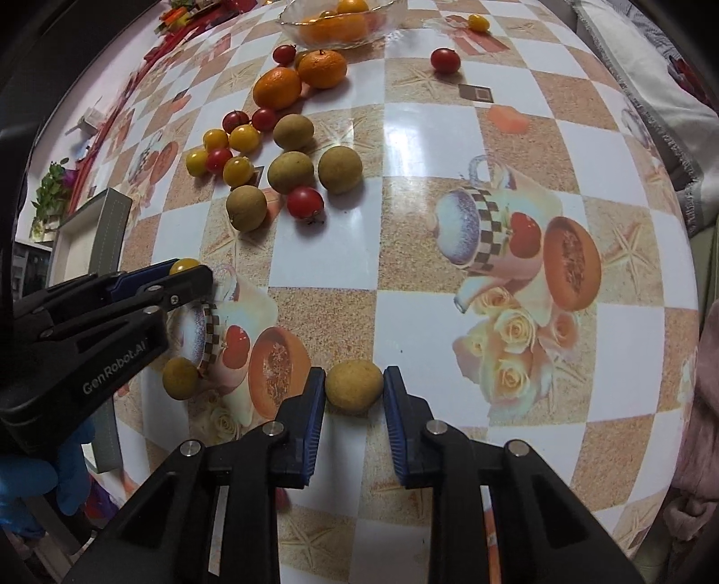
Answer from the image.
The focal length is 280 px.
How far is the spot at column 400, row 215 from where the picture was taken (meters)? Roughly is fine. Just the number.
0.14

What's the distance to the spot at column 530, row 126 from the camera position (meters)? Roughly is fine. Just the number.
0.13

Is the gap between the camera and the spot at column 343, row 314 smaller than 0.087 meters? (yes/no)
no

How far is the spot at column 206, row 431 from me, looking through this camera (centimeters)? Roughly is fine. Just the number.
16

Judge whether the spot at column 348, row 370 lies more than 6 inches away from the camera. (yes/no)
no

